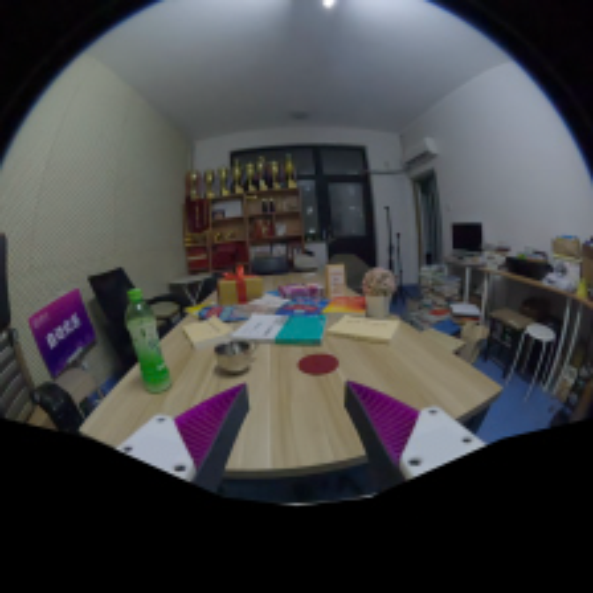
Do you have the wooden table in sight? True or false? -> True
From where this photo was taken, how far away is the point at (483, 239)? Roughly is fine. -> ~196cm
Calculate the distance from the small bowl at pixel (234, 353) to the point at (255, 154). Roughly is fine. -> ~366cm
distance from the point at (464, 273) to the point at (382, 369)? Roughly is fine. -> ~293cm
Is the gap between the camera and the green bottle smaller than 80cm? True or false? -> True
